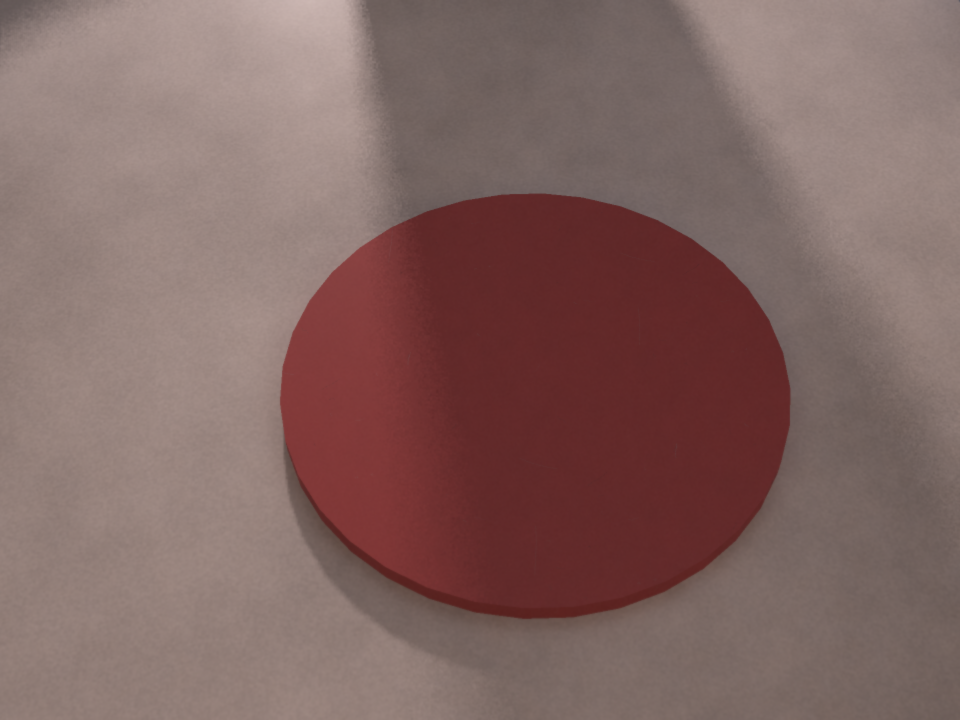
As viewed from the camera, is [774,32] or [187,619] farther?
[774,32]

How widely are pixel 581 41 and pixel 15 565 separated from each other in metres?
0.173

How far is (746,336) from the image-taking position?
0.850ft

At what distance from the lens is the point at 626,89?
30.7 centimetres

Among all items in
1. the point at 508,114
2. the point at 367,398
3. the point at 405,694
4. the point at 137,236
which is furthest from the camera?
the point at 508,114

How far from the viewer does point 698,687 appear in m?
0.221

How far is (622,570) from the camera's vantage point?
22.9 cm

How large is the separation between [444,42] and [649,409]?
115 mm

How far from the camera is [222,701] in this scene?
220mm

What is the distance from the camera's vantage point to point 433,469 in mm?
242

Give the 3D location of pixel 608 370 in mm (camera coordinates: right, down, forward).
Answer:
(24, 2, 254)

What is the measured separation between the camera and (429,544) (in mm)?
232

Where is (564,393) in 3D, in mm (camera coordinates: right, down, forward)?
(16, 6, 251)

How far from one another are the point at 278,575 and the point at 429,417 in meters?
0.040

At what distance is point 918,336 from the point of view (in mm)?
264

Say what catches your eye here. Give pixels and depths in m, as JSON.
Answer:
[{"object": "coaster", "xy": [535, 405], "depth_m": 0.250}]

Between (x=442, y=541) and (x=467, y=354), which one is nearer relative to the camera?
(x=442, y=541)

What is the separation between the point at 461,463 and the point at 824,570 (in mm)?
66
